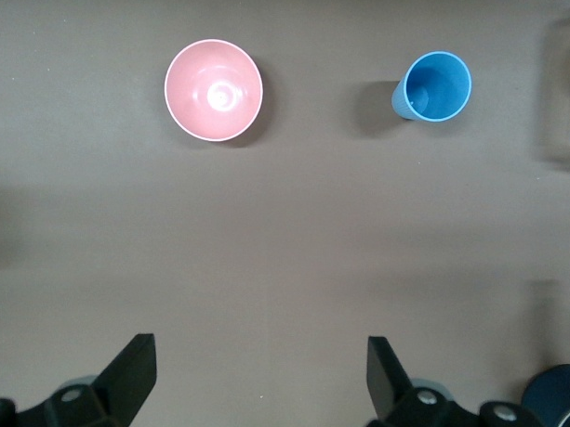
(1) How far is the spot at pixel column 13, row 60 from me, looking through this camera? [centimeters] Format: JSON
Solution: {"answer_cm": 54.5}
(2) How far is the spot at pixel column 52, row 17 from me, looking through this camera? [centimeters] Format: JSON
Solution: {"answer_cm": 53.4}
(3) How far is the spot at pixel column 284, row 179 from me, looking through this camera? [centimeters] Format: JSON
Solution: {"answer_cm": 55.9}
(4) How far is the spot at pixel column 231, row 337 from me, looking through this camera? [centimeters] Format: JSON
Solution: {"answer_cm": 59.9}
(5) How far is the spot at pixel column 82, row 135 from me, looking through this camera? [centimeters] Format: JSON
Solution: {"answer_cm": 55.9}
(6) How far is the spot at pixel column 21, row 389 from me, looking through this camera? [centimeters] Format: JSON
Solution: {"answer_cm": 62.6}
